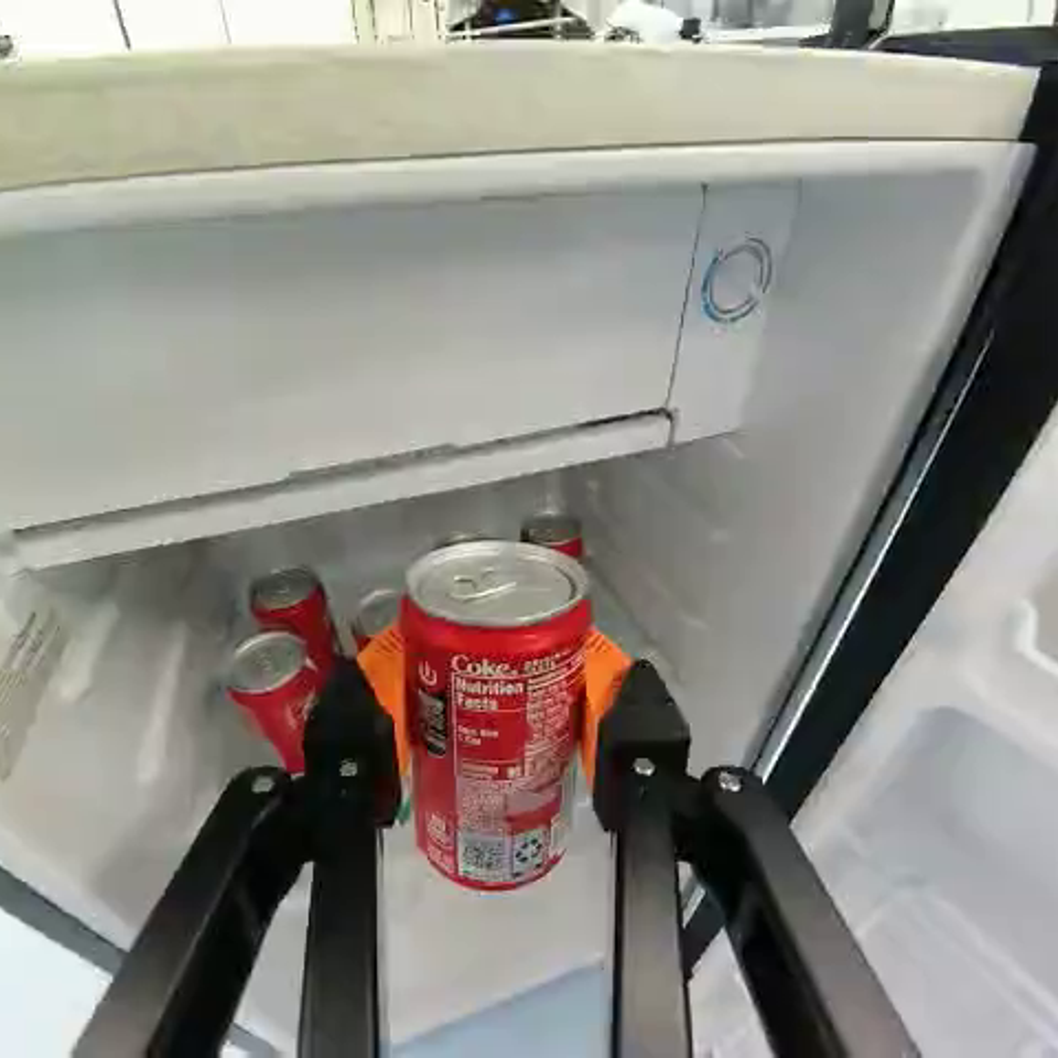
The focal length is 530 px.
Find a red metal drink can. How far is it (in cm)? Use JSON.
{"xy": [497, 611], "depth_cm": 14.1}
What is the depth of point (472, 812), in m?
0.159
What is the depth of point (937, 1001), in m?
0.236
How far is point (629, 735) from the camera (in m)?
0.125
